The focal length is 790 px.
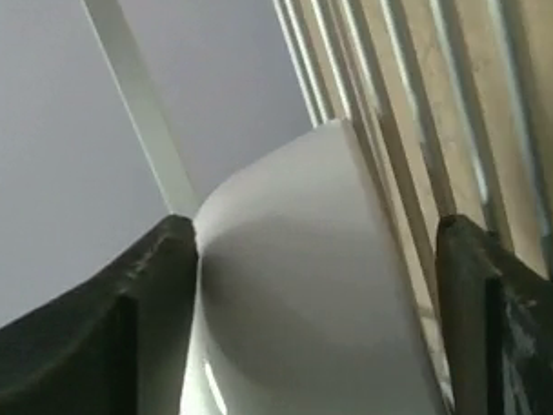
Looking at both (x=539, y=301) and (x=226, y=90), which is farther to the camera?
(x=226, y=90)

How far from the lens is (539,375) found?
78 millimetres

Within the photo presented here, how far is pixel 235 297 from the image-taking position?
13.6 cm

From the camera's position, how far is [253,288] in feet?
0.45

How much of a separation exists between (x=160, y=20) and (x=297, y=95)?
11.1 centimetres

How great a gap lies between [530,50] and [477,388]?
10.0cm

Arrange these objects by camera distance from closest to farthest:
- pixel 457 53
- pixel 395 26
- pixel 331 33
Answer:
pixel 457 53 → pixel 395 26 → pixel 331 33

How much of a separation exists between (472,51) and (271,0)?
0.30m

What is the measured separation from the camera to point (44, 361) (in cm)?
8.2

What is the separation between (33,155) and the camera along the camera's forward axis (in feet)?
1.67

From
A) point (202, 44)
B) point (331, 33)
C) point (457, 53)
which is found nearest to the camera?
point (457, 53)

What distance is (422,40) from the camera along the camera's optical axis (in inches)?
9.77

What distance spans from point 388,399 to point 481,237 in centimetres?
3.1

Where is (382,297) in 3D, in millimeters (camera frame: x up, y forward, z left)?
(-15, 132, -18)

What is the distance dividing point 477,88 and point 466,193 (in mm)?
56

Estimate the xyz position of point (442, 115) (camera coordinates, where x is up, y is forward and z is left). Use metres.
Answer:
(0.030, 0.256, -0.055)

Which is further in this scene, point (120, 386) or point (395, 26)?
point (395, 26)

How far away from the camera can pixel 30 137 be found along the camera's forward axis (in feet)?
1.65

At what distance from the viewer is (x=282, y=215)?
0.463 ft

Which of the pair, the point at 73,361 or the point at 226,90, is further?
the point at 226,90

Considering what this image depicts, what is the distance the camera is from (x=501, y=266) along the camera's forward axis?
0.368 ft

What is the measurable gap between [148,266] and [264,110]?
1.419 ft

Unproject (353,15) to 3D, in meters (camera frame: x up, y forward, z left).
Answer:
(0.077, 0.310, -0.031)
